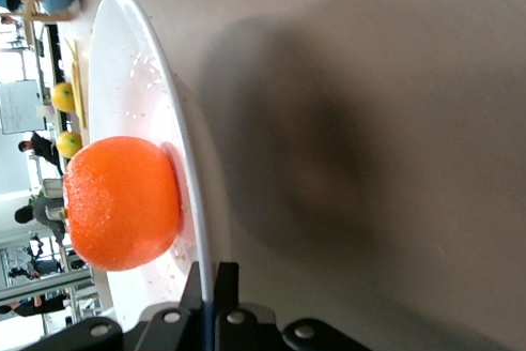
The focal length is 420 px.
Query: Give me the width of the orange seen at (119, 181), please. Roughly is fine. Reply in plain English.
Result: Something like 2 in.
Query: Any idea how far the white plate seen at (136, 98) is from the orange seen at (119, 181)? Roughly is fine. Reply in plain English.
Result: It comes to 3 in.
Query: please estimate depth for the white plate seen at (136, 98)
Roughly is fine. Reply in plain English.
Result: Estimated at 10 in.
